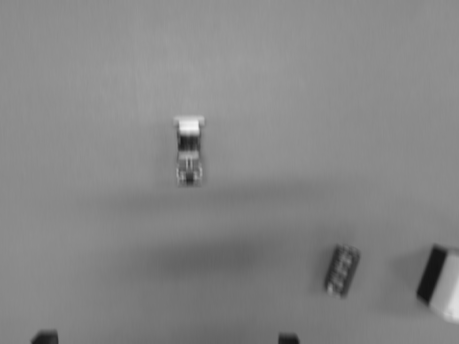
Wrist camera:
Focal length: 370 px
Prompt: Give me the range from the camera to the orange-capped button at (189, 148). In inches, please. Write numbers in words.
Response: Eighteen inches.

